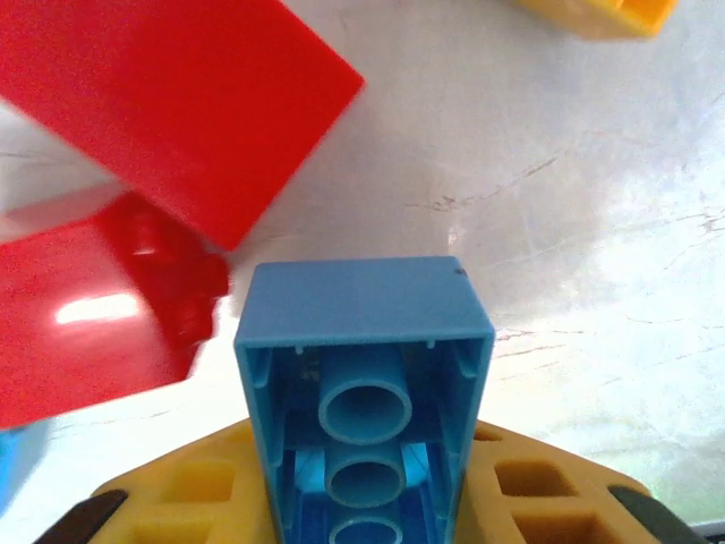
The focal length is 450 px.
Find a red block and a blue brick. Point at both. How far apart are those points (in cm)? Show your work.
Red block: at (202, 101), depth ≈ 5.6 cm
Blue brick: at (364, 356), depth ≈ 6.4 cm
Gap across the image ≈ 4.0 cm
Depth gap = 6.4 - 5.6 = 0.8 cm
Total distance = √(gap across the image² + depth gap²) = √(4.0² + 0.8²) = 4.1 cm
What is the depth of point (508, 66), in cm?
8.7
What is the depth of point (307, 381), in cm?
7.1
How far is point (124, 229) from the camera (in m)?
0.07
